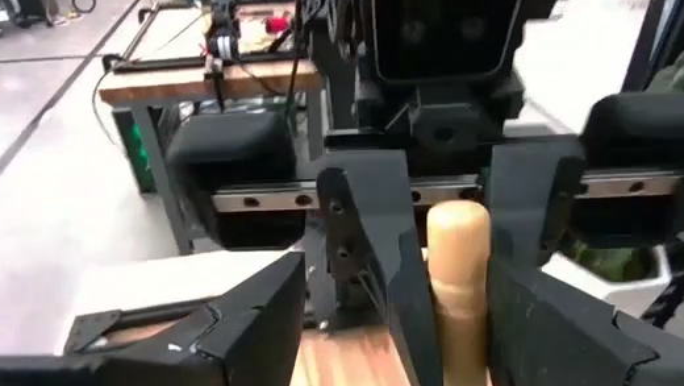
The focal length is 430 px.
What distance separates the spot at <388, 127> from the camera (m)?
0.162
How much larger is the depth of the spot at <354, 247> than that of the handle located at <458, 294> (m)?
0.046
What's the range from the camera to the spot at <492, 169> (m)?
0.135
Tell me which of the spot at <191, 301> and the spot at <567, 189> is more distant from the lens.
spot at <191, 301>
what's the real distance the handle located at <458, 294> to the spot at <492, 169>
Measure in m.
0.045
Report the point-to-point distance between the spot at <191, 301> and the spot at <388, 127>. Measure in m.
0.541
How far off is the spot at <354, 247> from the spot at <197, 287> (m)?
0.551
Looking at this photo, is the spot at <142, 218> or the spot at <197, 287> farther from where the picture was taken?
spot at <142, 218>
